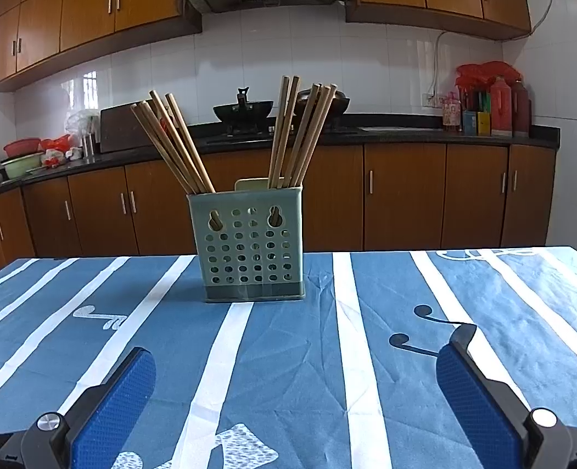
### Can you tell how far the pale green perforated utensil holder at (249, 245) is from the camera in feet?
Approx. 1.3ft

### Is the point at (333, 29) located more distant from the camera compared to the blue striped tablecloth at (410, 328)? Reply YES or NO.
YES

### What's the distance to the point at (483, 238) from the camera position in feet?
Approx. 5.1ft

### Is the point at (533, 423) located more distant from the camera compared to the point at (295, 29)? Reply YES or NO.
NO

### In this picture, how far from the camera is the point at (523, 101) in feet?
Approx. 4.9ft

